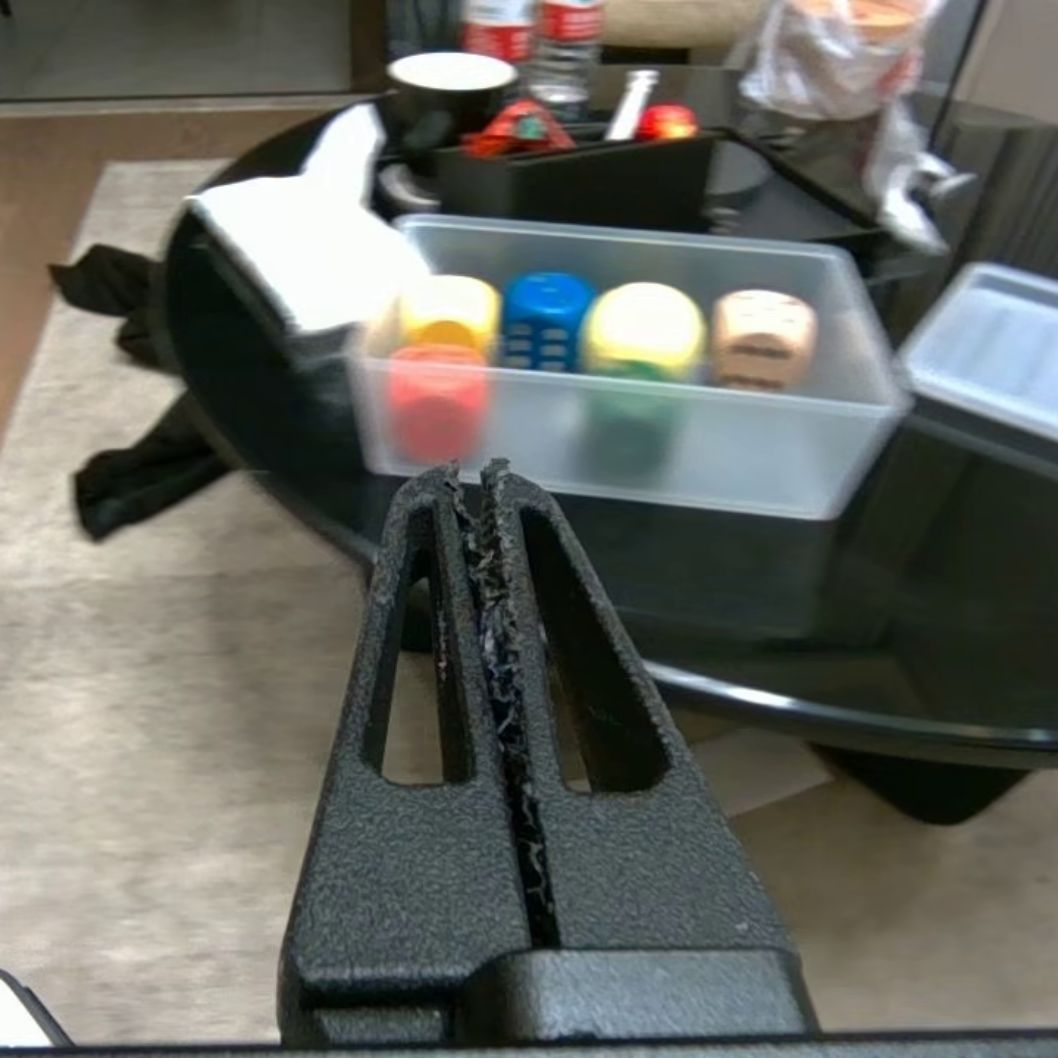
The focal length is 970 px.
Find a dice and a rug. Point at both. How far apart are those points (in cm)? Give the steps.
Dice: pixel (764, 321), depth ≈ 54.0 cm
Rug: pixel (85, 828), depth ≈ 81.5 cm
Difference in the image plane ≈ 59.5 cm
Depth difference = 81.5 - 54.0 = 27.5 cm
Distance = √(difference in the image plane² + depth difference²) = √(59.5² + 27.5²) = 65.5 cm
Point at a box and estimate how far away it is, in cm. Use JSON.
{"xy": [653, 443], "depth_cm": 46.8}
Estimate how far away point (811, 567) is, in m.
0.468
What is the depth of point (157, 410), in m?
1.274
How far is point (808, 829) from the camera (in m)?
0.814
